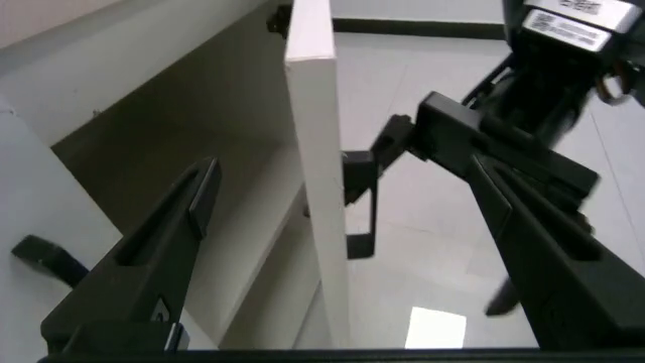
Please tell me the depth of the surface at (x=232, y=182) as seen from the camera. [m] Round it. Number only. Answer: 0.61
Please tell me the depth of the surface at (x=299, y=20) as seen from the camera. [m] Round it. Number only. Answer: 0.15
Please tell me the depth of the surface at (x=379, y=341) as seen from the camera. [m] Round it. Number only. Answer: 0.76
Please tell me the depth of the surface at (x=92, y=87) as seen from the camera. [m] Round it. Number only. Answer: 0.20
Please tell me the depth of the surface at (x=25, y=214) as seen from the camera. [m] Round it. Number only. Answer: 0.18
